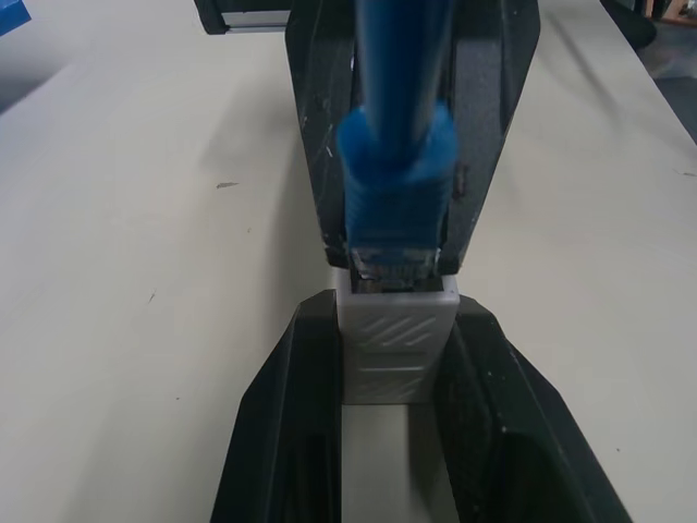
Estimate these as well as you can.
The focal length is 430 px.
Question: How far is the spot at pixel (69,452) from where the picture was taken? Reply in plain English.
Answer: Somewhere near 8.9 cm.

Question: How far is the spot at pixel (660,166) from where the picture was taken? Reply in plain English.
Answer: Somewhere near 15.4 cm.

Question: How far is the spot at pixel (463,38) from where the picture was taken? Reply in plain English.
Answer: Somewhere near 6.1 cm.

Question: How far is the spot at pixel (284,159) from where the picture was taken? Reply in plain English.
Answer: Somewhere near 15.4 cm.

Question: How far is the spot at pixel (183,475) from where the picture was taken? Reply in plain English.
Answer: Somewhere near 8.6 cm.

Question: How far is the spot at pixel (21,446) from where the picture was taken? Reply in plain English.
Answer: Somewhere near 9.0 cm.

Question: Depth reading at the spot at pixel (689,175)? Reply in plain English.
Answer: I'd estimate 15.1 cm.

